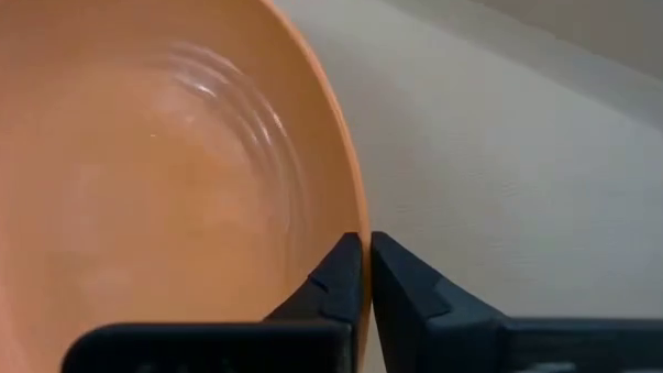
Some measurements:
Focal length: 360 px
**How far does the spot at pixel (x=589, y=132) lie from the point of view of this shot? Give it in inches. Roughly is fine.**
Looks like 5 inches.

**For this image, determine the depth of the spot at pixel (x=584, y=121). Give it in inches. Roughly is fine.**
It's about 5 inches away.

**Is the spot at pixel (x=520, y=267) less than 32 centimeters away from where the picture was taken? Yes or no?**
Yes.

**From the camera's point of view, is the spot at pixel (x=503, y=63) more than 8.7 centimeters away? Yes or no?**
Yes.

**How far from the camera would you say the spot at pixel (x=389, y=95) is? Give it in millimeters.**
Maybe 151 millimeters.

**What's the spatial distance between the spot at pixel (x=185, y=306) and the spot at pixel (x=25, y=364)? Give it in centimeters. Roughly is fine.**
7 centimeters or so.

